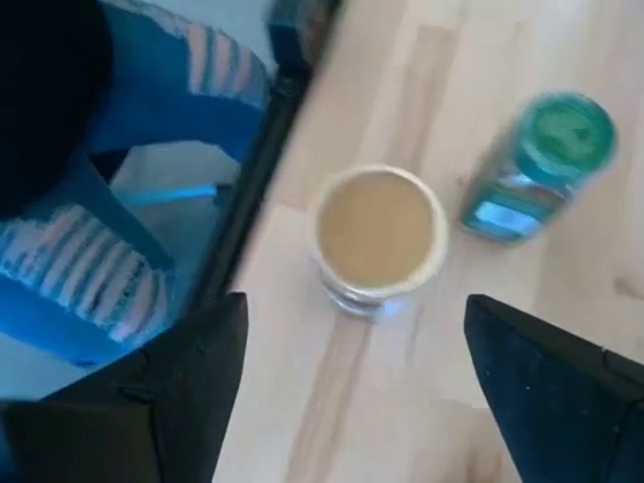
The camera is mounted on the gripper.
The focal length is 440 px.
<question>How far does the tan-lidded jar seen at (379, 235) lie from the point of view of this shot, in centimeters? A rough figure will do.</question>
<answer>~19 cm</answer>
<question>Need depth of the green-lidded spice jar seen at (537, 169) from the camera. Use centimeters. A rough figure will do.</question>
<answer>~20 cm</answer>
<question>what depth is pixel (281, 385) at
Use centimeters. A rough figure will do.</question>
<answer>~27 cm</answer>
